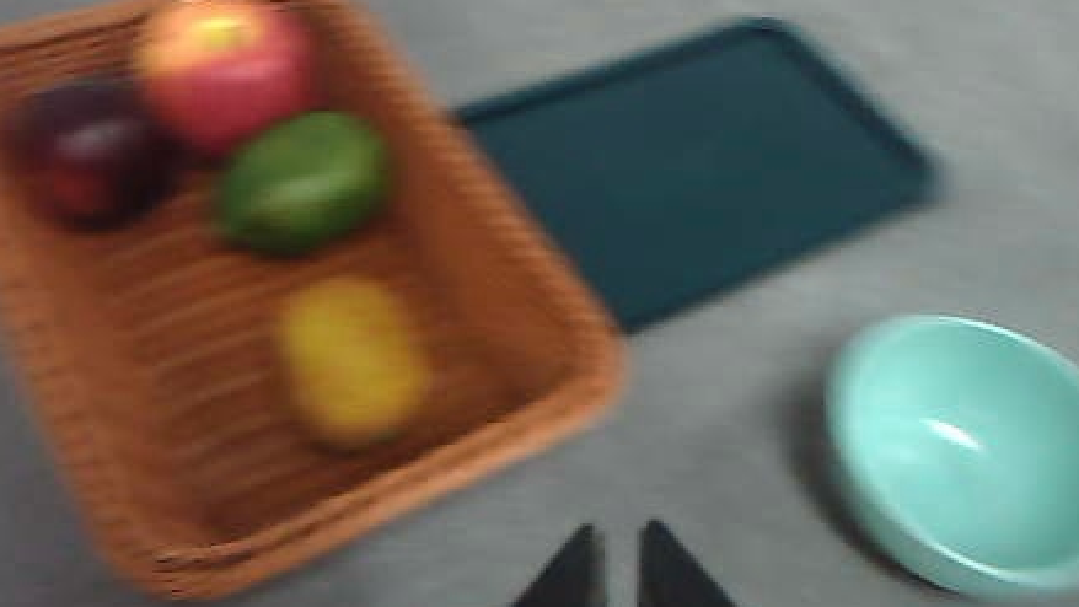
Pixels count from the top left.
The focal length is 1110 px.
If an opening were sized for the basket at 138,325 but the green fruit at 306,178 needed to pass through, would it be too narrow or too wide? too wide
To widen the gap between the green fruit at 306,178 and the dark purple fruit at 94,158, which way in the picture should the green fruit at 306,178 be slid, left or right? right
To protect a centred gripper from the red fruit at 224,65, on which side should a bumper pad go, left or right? left
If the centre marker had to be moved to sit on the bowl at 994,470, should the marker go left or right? right
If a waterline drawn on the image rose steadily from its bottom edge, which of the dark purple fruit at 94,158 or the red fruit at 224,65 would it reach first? the dark purple fruit
